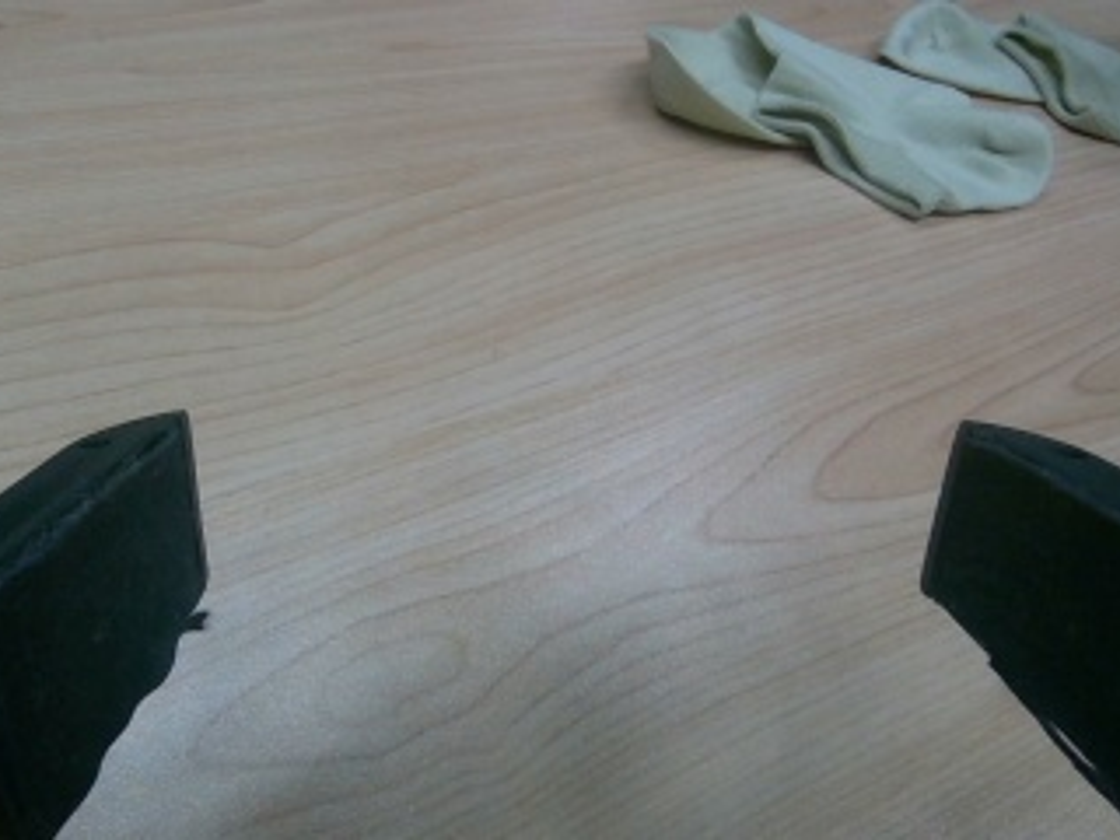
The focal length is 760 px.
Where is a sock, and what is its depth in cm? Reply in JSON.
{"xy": [939, 155], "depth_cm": 25.8}
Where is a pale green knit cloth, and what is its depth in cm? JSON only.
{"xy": [1107, 96], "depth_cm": 29.4}
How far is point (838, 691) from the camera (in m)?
0.131
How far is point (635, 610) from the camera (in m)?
0.138
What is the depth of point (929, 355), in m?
0.194
